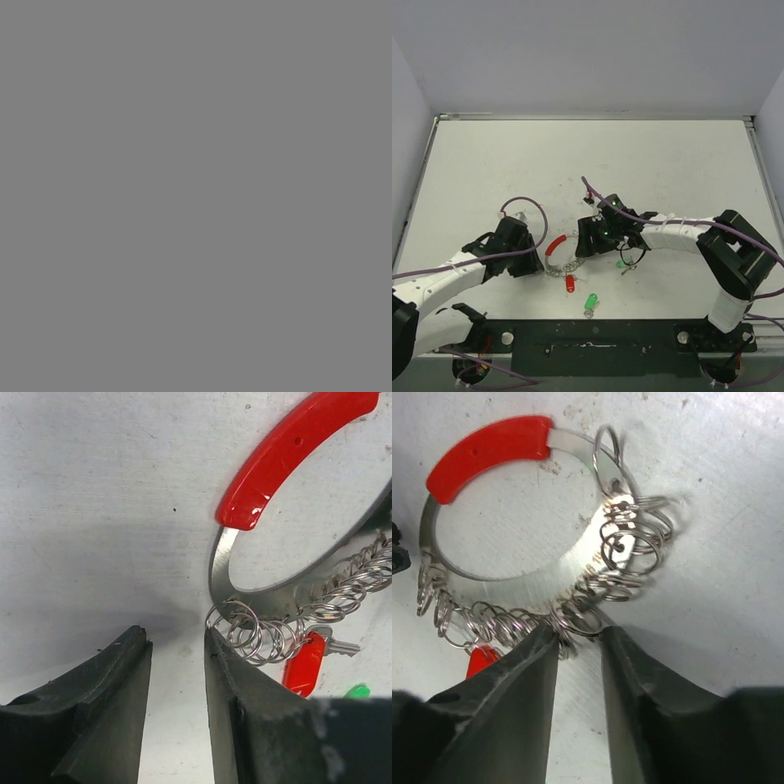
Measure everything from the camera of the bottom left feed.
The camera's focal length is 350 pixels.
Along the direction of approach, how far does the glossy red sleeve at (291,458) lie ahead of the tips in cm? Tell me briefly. 4.4 cm.
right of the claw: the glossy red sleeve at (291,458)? yes
